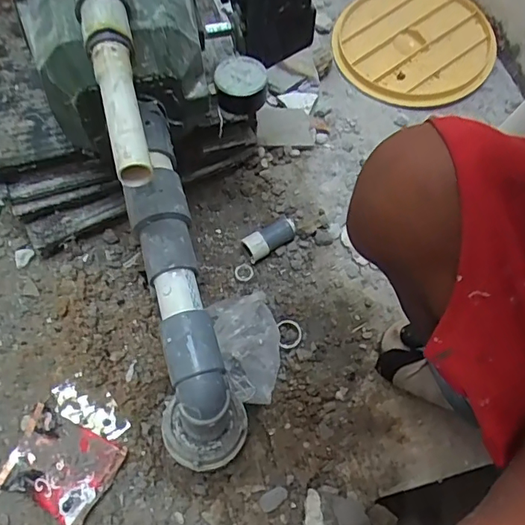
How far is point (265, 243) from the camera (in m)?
0.64
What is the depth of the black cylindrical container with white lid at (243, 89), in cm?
48.9
